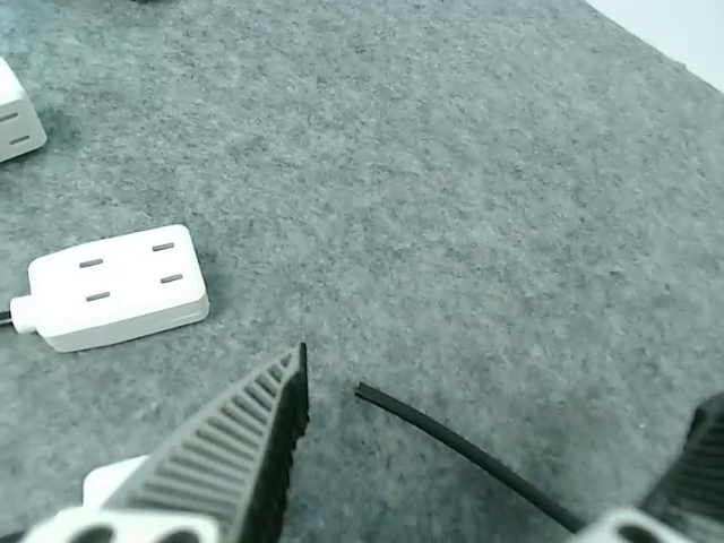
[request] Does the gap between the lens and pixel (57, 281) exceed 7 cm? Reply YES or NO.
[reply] YES
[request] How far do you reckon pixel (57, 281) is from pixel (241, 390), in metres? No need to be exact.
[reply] approximately 0.09 m
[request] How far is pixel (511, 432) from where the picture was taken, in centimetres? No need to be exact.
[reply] approximately 19 cm
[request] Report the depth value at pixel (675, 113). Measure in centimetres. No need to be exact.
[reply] approximately 34 cm
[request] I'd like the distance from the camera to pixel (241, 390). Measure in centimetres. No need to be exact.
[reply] approximately 10 cm
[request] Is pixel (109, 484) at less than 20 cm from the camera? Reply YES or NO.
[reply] YES
